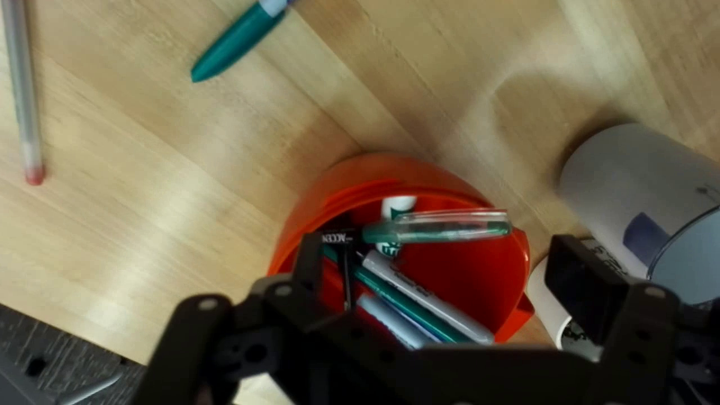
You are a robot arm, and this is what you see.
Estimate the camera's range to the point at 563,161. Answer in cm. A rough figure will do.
28 cm
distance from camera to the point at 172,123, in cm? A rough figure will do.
23 cm
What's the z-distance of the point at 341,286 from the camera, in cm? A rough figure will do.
26 cm
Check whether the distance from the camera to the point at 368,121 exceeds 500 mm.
no
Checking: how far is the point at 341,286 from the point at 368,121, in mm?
104 mm
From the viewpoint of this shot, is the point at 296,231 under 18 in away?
yes
